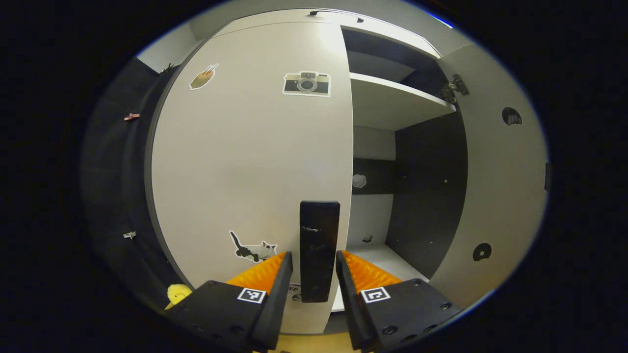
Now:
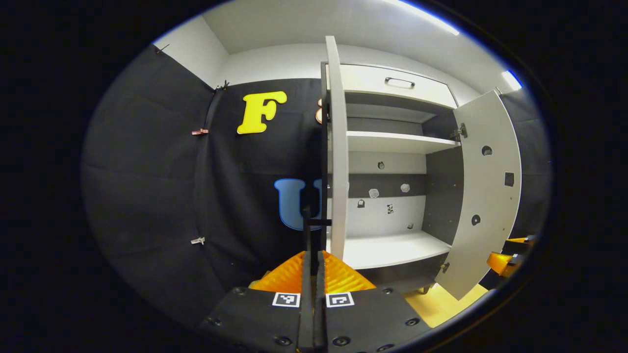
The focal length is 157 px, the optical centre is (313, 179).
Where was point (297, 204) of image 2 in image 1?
hidden
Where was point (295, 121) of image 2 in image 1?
hidden
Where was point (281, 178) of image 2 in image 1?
hidden
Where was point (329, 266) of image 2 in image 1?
on the gripper
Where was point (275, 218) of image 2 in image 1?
hidden
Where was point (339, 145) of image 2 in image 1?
moved
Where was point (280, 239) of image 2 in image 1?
hidden
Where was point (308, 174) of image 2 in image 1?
hidden
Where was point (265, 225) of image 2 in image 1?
hidden
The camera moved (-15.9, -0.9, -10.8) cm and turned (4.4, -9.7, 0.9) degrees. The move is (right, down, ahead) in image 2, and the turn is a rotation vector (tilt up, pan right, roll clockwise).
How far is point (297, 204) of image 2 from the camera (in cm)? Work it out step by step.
Same point in image 1: hidden, so can't triangulate
Depth by eye ~ 70.1 cm
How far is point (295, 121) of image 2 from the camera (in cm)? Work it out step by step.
Same point in image 1: hidden, so can't triangulate
Depth by eye ~ 69.9 cm
